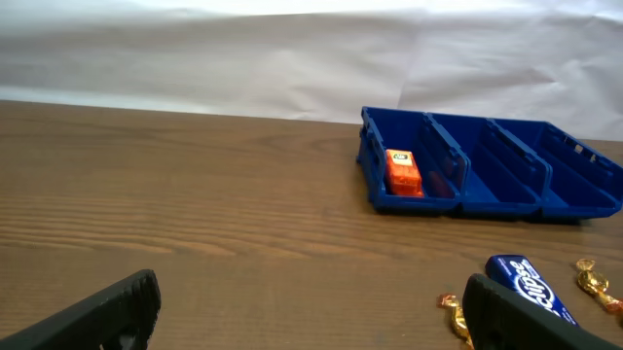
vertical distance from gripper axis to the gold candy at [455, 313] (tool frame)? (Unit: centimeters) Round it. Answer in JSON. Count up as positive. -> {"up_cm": -16}
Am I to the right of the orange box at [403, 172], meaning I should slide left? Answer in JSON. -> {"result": false}
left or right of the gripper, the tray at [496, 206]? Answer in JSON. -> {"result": "right"}
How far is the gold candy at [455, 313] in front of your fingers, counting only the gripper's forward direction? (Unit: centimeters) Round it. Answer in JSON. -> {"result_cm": 13}
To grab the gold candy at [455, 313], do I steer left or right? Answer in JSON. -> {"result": "right"}
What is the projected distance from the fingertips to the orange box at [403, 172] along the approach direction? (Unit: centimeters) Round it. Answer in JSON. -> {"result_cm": 29}
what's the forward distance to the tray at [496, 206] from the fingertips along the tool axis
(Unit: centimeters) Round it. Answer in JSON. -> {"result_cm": 27}
